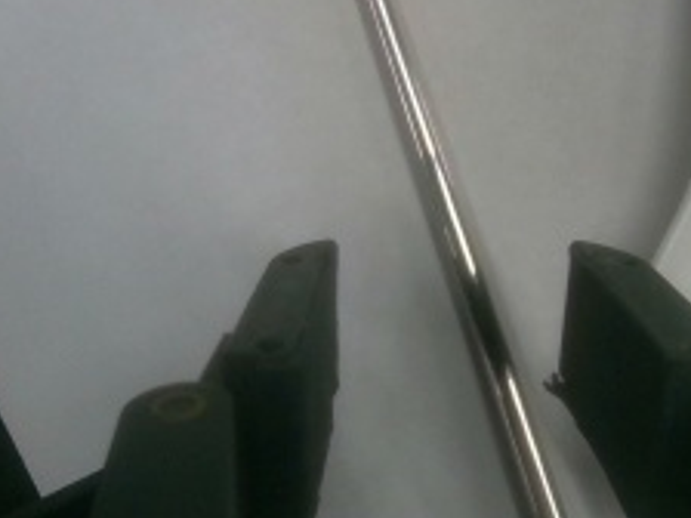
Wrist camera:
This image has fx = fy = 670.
Q: Say whether the thin metal rod seen at (433,186) is located less than 10 inches from the camera that shot this. Reply YES or NO.
A: YES.
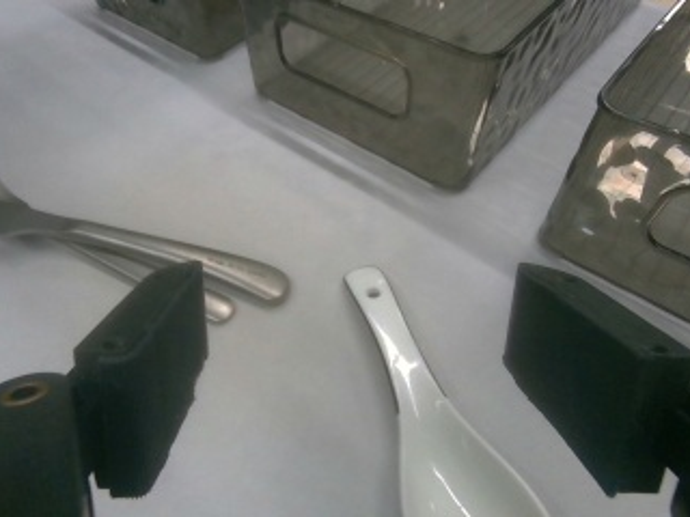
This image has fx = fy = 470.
Q: Say whether the white ceramic spoon seen at (419,410) is located less than 10 inches from the camera that shot this. Reply YES or NO.
A: YES.
